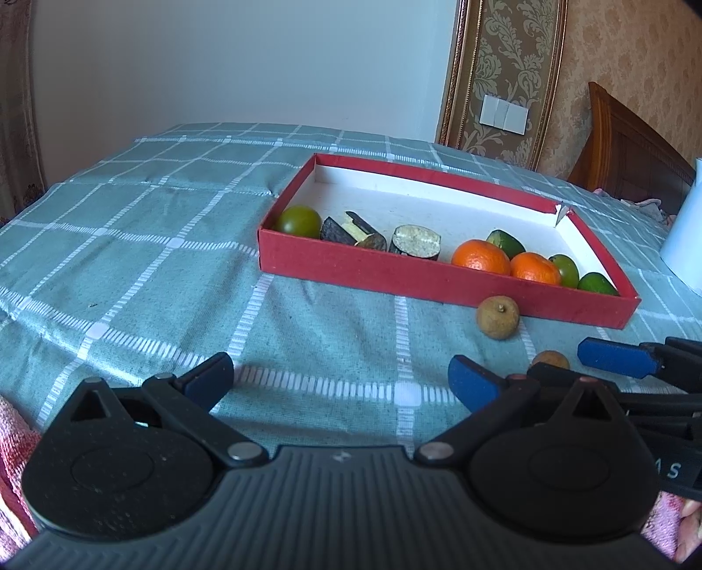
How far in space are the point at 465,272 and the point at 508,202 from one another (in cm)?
21.6

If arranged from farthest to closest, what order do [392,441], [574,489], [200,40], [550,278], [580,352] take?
[200,40] → [550,278] → [580,352] → [392,441] → [574,489]

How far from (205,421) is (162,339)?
0.112m

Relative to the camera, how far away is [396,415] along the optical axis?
143 mm

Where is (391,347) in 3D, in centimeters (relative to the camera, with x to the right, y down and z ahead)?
(2.9, 3.9, 18.0)

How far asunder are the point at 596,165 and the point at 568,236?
2.947ft

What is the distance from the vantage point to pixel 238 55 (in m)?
0.673

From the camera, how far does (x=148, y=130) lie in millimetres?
736

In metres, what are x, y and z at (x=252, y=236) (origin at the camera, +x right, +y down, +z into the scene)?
(-0.070, -0.032, 0.253)

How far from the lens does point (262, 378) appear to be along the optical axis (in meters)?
0.153

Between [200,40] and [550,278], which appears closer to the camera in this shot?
[550,278]

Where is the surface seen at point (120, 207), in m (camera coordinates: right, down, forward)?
(-0.231, -0.074, 0.281)

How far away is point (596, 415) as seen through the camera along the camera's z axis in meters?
0.068

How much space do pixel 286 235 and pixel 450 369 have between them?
12.2 centimetres

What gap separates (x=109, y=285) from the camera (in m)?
0.190

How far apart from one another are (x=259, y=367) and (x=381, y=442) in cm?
7.1

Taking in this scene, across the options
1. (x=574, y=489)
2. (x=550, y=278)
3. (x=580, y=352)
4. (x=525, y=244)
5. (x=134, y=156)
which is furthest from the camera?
(x=134, y=156)

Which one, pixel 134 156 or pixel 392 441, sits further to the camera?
pixel 134 156

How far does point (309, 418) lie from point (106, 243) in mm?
229

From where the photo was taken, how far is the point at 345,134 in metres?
0.604

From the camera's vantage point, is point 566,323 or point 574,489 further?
point 566,323

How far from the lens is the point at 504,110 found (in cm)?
78.2

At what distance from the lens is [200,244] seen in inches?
9.54
